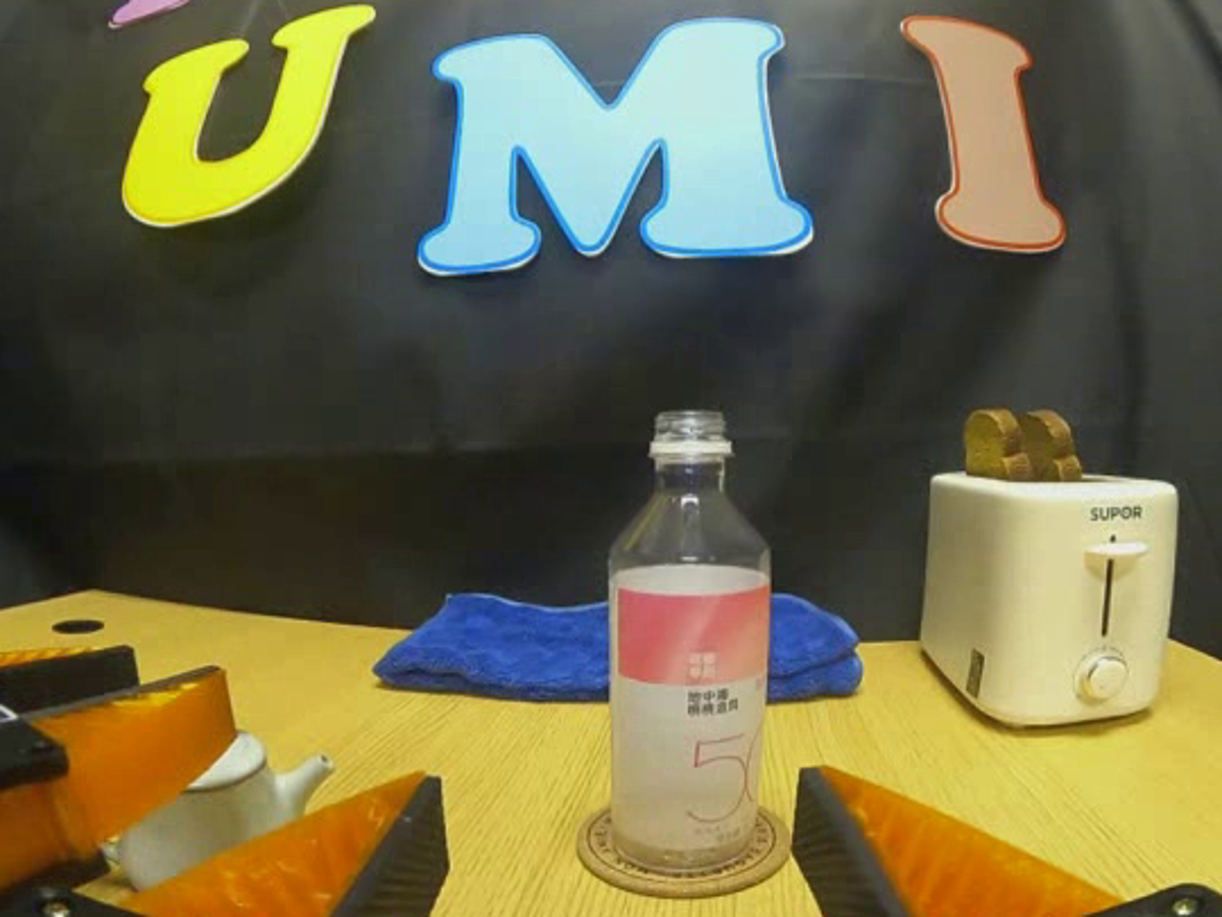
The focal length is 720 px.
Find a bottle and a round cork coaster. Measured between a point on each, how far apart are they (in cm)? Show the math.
Bottle: pixel (686, 553), depth ≈ 24.7 cm
Round cork coaster: pixel (756, 863), depth ≈ 25.3 cm
Offset across the image ≈ 15.3 cm
Depth offset = 25.3 - 24.7 = 0.6 cm
Straight-line distance = sqrt(offset across the image^2 + depth offset^2) = sqrt(15.3^2 + 0.6^2) = 15.3 cm
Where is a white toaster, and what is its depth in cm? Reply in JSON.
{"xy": [1048, 553], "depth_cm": 35.2}
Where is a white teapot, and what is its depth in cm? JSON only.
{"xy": [243, 795], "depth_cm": 19.7}
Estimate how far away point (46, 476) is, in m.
0.729
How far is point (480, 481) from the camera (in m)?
0.656
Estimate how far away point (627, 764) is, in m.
0.257
